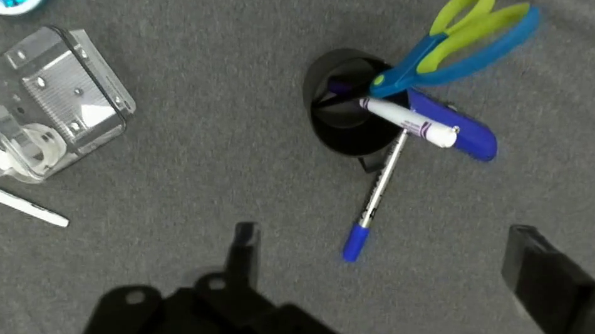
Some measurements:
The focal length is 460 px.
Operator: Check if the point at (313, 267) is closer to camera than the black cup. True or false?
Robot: false
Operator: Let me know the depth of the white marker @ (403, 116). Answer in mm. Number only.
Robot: 355
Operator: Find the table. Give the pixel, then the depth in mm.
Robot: (200, 89), 466 mm
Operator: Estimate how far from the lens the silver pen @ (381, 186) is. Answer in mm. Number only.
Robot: 495
